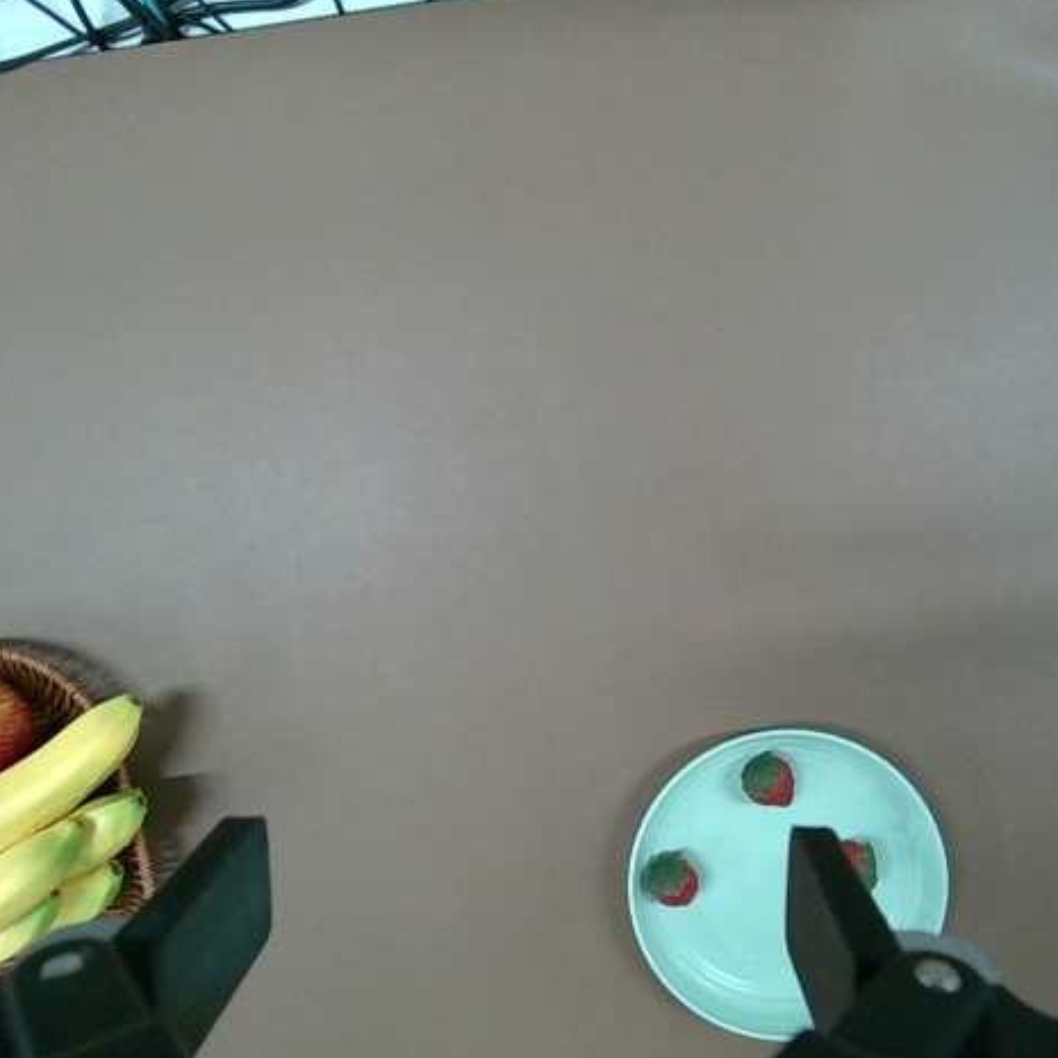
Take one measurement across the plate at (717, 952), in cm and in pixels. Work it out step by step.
Physical span: about 20.2 cm
Edge pixels: (650, 967), (907, 778)
Span in pixels = sqrt((907 - 650)^2 + (967 - 778)^2) = 319 px
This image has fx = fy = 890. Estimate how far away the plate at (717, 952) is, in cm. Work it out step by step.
Depth = focal length * physical span / span in pixels = 890 * 20.2 / 319 = 56.4 cm
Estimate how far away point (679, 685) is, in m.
0.571
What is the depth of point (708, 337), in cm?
56.2
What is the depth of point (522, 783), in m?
0.576
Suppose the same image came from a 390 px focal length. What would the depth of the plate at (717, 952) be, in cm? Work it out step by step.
Depth = focal length * physical span / span in pixels = 390 * 20.2 / 319 = 24.7 cm
